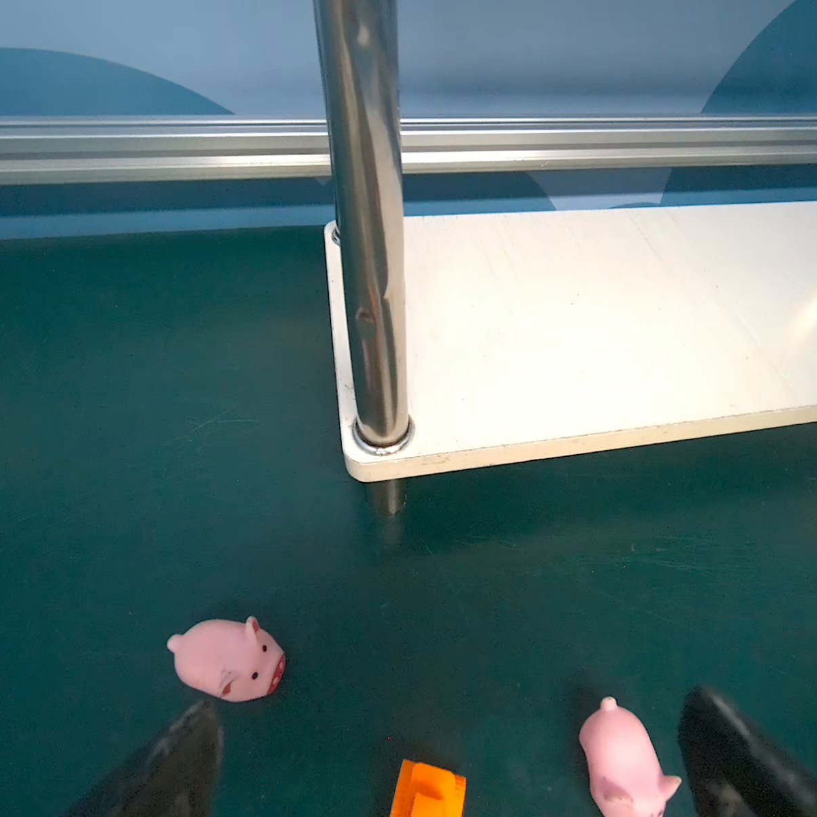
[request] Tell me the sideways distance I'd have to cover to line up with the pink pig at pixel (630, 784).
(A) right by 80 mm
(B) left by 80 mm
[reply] (A)
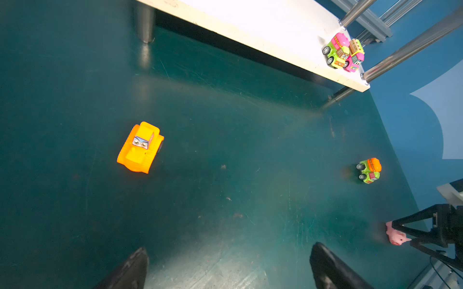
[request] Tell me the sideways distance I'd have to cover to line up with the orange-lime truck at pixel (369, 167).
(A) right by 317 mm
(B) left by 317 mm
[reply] (A)
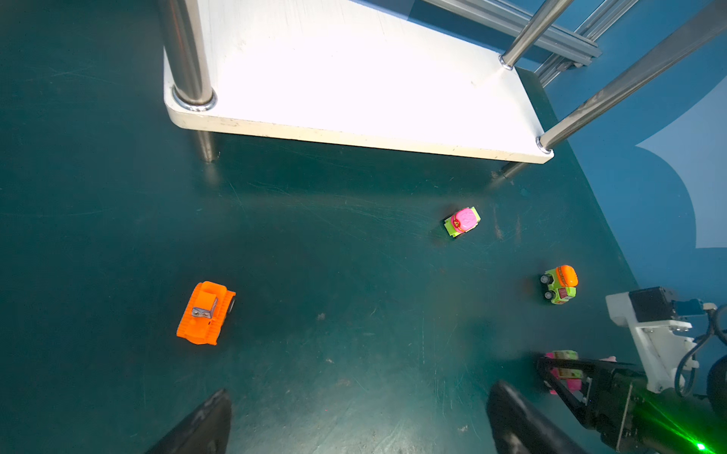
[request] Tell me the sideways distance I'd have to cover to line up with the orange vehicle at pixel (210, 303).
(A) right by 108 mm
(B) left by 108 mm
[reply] (B)
